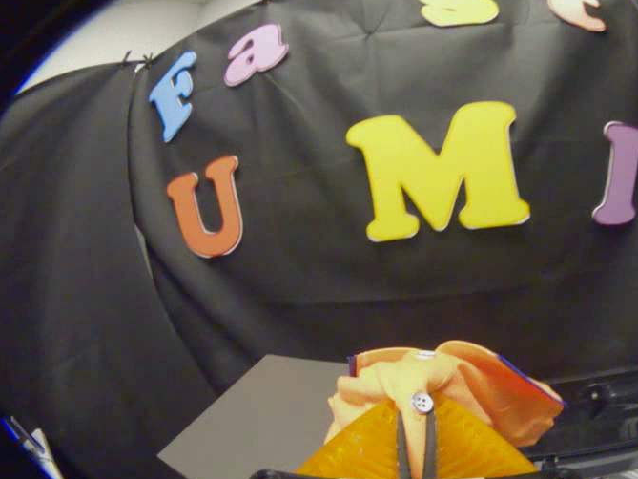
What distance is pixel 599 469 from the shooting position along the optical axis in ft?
0.569

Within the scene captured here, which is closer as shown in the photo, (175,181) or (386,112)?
(386,112)

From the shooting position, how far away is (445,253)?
24.47 inches

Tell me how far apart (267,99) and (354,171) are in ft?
1.095

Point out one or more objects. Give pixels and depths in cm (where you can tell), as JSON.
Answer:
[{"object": "small white button", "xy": [422, 403]}, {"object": "grey flat board", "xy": [258, 424], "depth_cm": 28.8}]

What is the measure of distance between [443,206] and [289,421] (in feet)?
1.731

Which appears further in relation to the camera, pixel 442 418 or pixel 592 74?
pixel 592 74

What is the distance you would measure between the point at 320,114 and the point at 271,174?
20.2 cm

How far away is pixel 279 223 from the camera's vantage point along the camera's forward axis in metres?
0.764

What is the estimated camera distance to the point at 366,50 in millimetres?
573

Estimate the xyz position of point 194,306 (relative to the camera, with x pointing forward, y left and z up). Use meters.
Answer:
(0.981, 0.450, -0.240)

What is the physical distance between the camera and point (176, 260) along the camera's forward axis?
926mm

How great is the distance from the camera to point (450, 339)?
0.663 metres

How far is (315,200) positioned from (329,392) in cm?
49.2

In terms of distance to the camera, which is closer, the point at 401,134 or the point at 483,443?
the point at 483,443

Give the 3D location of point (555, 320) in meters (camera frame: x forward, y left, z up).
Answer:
(0.548, -0.552, -0.216)

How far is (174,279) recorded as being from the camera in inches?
38.20

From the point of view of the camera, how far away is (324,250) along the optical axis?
2.403 feet
